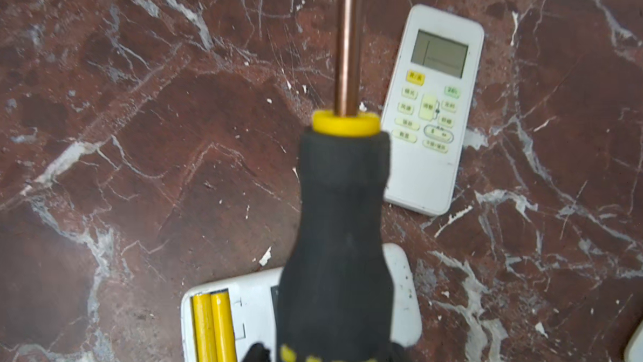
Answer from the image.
(1) After a left-right mirror of this image, would the white remote control at (x=440, y=46) sit in the left or right half?
Solution: left
(2) Is it untrue that the yellow battery at (x=199, y=302) is not left of the white remote control at (x=440, y=46)?
Solution: yes
